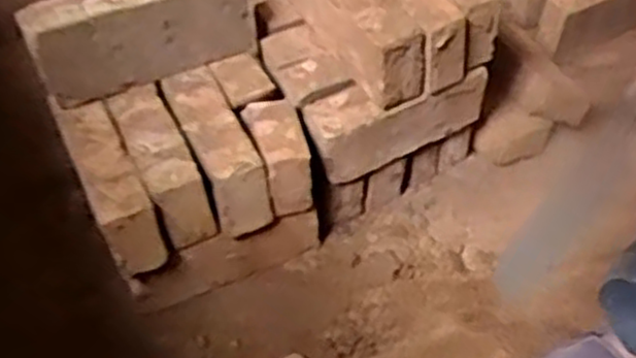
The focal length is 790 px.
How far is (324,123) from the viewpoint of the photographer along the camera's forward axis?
3.294ft

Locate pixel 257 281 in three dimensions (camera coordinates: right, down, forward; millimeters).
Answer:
(-80, 142, 1139)

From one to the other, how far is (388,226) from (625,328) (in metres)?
0.386

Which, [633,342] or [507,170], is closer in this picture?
[633,342]

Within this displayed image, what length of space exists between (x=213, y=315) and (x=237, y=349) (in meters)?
0.071

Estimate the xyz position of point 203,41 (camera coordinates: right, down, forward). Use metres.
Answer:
(-0.141, -0.176, 1.073)

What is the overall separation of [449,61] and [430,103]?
0.072 m

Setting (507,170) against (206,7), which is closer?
(206,7)

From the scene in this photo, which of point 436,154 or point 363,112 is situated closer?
point 363,112

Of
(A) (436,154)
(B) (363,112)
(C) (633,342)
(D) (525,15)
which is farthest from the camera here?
(D) (525,15)

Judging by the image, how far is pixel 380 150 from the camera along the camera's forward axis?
3.492 ft

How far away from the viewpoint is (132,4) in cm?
101.3

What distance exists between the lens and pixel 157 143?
99.1cm

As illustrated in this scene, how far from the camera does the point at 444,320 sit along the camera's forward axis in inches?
41.75

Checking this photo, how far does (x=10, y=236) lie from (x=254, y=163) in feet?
2.850

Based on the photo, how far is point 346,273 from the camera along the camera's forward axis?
1119 mm

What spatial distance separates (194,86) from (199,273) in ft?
0.799

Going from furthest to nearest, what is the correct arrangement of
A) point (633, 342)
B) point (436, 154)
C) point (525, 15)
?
1. point (525, 15)
2. point (436, 154)
3. point (633, 342)

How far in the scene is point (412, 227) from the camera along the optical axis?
1.151 m

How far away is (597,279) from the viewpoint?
3.710ft

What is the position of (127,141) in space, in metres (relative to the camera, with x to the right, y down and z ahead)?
(-0.218, -0.043, 1.001)

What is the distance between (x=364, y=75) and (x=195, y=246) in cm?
29.8

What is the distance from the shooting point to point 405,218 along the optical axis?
1164 mm
